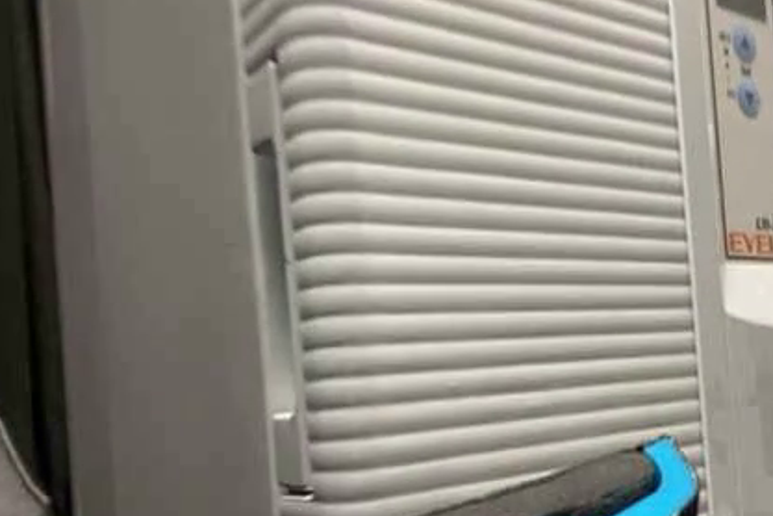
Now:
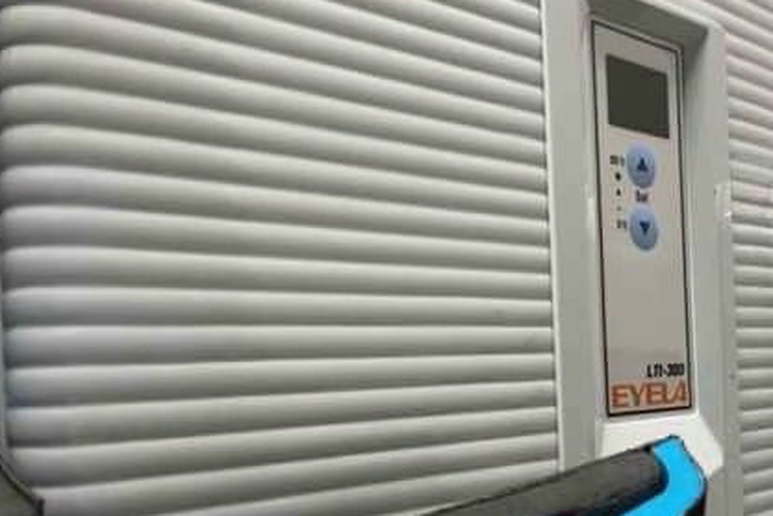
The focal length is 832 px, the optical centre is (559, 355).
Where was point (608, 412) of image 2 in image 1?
[728, 255]
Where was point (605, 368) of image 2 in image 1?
[723, 219]
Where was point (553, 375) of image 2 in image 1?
[679, 215]
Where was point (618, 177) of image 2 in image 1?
[726, 52]
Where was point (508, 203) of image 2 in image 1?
[641, 63]
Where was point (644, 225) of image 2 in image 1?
[749, 96]
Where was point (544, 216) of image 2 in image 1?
[668, 77]
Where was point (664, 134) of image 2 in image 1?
[762, 17]
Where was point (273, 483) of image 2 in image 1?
[474, 271]
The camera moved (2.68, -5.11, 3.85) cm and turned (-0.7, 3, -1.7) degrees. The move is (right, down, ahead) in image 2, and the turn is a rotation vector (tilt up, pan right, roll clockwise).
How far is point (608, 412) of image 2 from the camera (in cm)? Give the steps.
In image 1: (728, 255)
Lens distortion: small
With the camera's turn undone = (728, 255) rotated by (0.7, -3, 1.7) degrees = (686, 250)
Shift in y = 250 − 412 = -162 px
Pixels from centre = 250 − 355 = -105 px
Depth = (focal length × move down − pixels from centre × move ahead) ÷ shift = (832 × (-5.11) − (-105) × 3.85) ÷ (-162) = (-4251.52 − (-404.25)) ÷ (-162) = -3847.27 ÷ (-162) = 23.7 cm
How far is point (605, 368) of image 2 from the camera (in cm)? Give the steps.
In image 1: (723, 219)
Lens distortion: small
With the camera's turn undone = (723, 219) rotated by (0.7, -3, 1.7) degrees = (683, 214)
Shift in y = 214 − 368 = -154 px
Pixels from centre = 214 − 355 = -141 px
Depth = (focal length × move down − pixels from centre × move ahead) ÷ shift = (832 × (-5.11) − (-141) × 3.85) ÷ (-154) = (-4251.52 − (-542.85)) ÷ (-154) = -3708.67 ÷ (-154) = 24.1 cm
